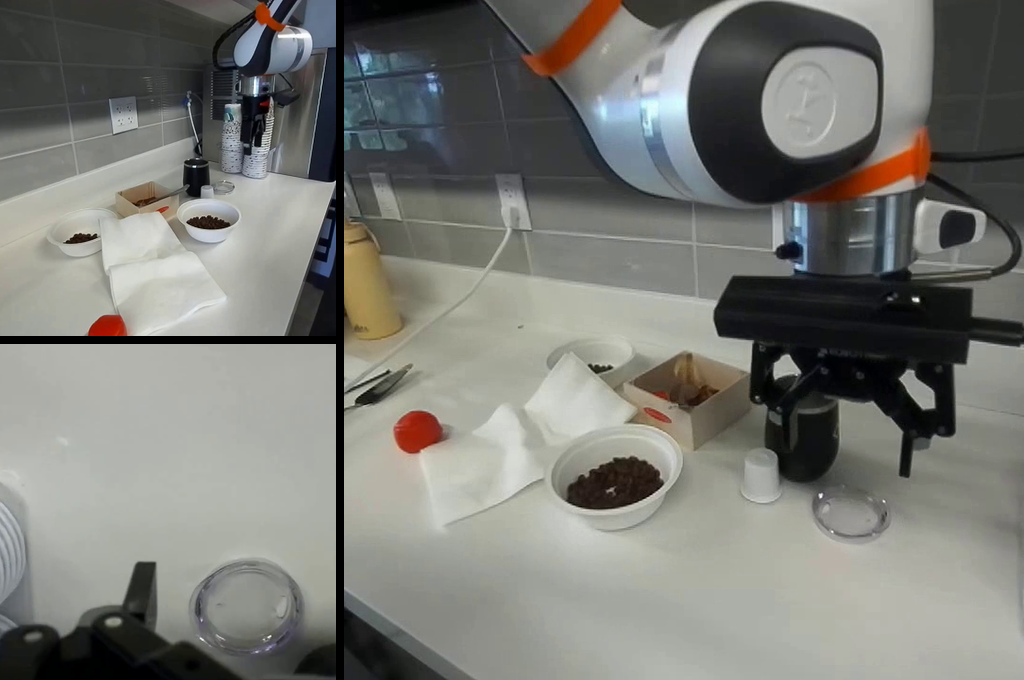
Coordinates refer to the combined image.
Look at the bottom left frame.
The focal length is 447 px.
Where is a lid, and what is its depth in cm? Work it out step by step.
Location: (249, 607)
Endpoints: (190, 610), (303, 605)
Span in pixels = sqrt((303 - 190)**2 + (610 - 605)**2) = 113 px
Physical span ~ 8.3 cm
Distance from the camera = focal length * physical span / span in pixels = 447 * 8.3 / 113 = 32.8 cm
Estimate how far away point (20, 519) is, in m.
0.317
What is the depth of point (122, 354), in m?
0.276
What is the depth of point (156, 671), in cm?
8.9
